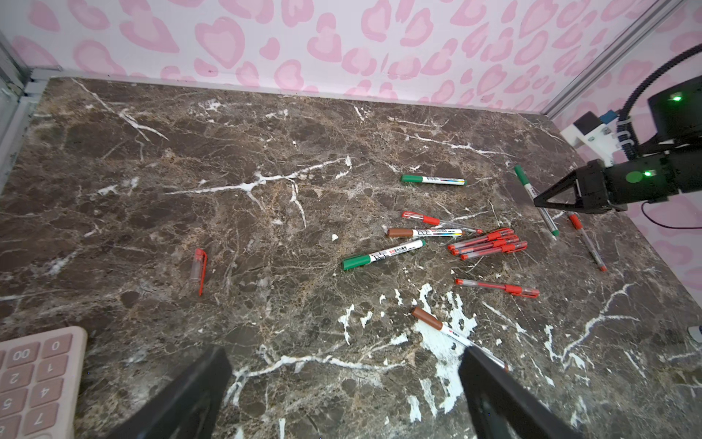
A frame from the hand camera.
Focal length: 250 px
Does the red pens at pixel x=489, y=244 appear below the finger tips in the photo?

no

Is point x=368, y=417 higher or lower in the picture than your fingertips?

lower

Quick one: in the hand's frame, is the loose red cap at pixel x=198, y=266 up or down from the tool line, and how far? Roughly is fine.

down 8 centimeters

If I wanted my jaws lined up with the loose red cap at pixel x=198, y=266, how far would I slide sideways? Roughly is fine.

left 16 centimeters

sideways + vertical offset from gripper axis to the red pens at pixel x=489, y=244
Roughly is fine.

right 26 centimeters; down 14 centimeters

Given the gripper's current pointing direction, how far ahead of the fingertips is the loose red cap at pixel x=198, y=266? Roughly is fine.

approx. 17 centimeters

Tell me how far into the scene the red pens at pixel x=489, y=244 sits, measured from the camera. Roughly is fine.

approx. 42 centimeters

